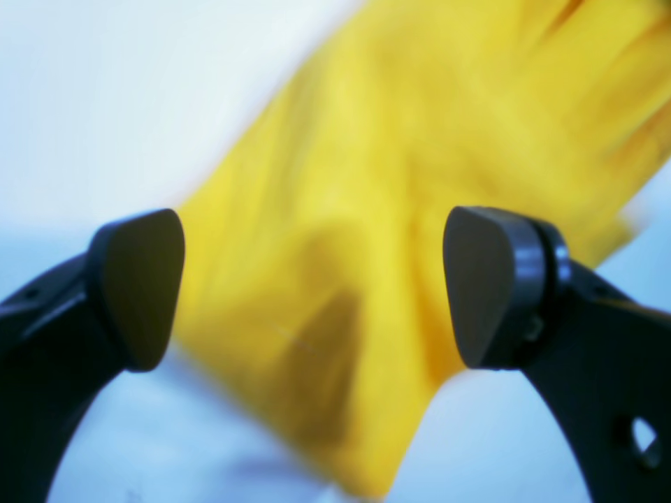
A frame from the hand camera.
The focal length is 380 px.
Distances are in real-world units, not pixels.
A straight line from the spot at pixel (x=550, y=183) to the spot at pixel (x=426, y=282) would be 3.2 inches long.
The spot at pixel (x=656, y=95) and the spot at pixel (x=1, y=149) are 13.2 inches apart.
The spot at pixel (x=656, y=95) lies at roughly 7.7 inches from the camera.
